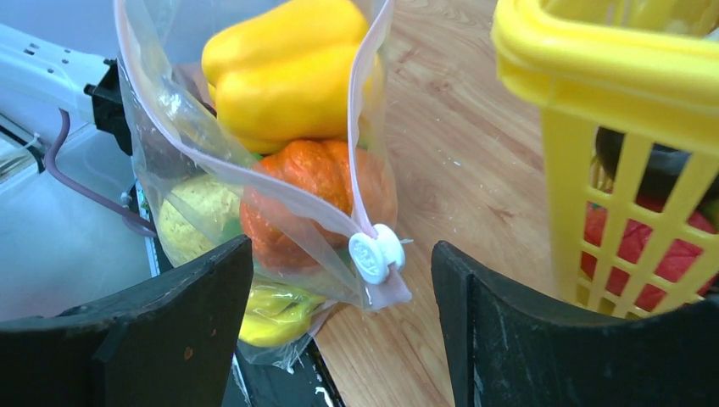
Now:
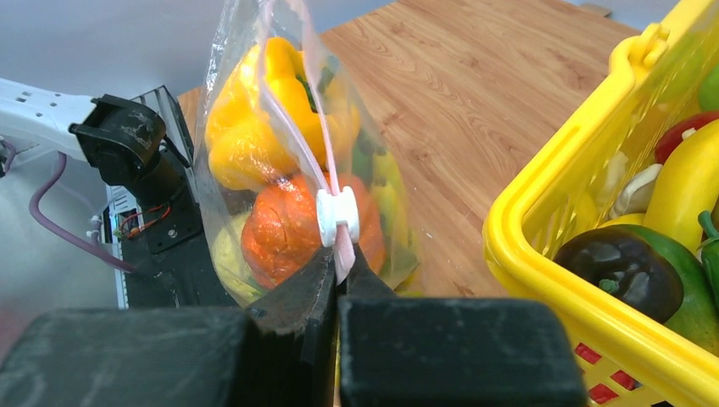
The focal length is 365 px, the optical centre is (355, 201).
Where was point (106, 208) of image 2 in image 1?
[133, 185]
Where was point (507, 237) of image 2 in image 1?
[522, 17]
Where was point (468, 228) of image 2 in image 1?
[500, 150]
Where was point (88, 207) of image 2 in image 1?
[119, 187]
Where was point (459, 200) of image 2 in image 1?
[487, 123]
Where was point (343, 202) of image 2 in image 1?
moved
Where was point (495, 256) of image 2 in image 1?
[509, 47]
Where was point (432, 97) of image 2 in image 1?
[449, 26]
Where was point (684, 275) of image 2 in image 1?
out of view
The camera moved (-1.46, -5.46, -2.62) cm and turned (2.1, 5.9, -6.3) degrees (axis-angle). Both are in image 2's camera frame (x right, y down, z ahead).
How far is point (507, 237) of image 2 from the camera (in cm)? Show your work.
In image 1: (522, 17)
Lens distortion: small
Without the rotation = (522, 17) rotated by (-2.1, -5.9, 6.3) degrees = (493, 57)
Parallax in y = 57 - 237 = -180 px
Pixels from centre = 57 - 201 = -144 px
Depth = (focal length × move down - pixels from centre × move ahead) / parallax = (365 × (-5.46) - (-144) × (-2.62)) / (-180) = (-1992.9 - 377.28) / (-180) = -2370.18 / (-180) = 13.2 cm
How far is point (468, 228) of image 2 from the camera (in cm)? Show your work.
In image 1: (500, 150)
Lens distortion: small
Without the rotation = (500, 150) rotated by (-2.1, -5.9, 6.3) degrees = (461, 179)
Parallax in y = 179 - 228 = -49 px
Pixels from centre = 179 - 201 = -22 px
Depth = (focal length × move down - pixels from centre × move ahead) / parallax = (365 × (-5.46) - (-22) × (-2.62)) / (-49) = (-1992.9 - 57.64) / (-49) = -2050.54 / (-49) = 41.8 cm
